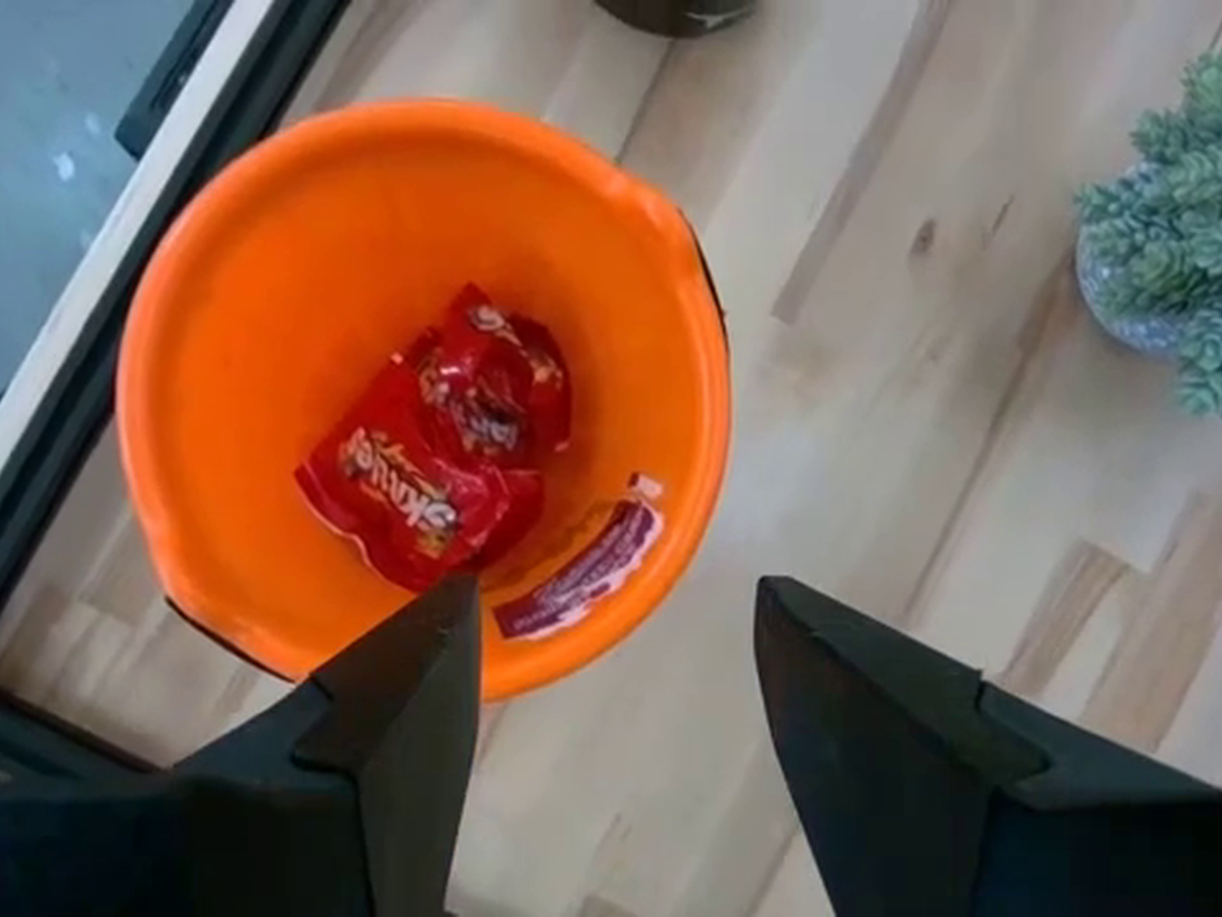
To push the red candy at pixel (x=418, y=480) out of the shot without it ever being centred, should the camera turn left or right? right
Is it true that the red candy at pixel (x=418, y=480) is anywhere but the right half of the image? yes
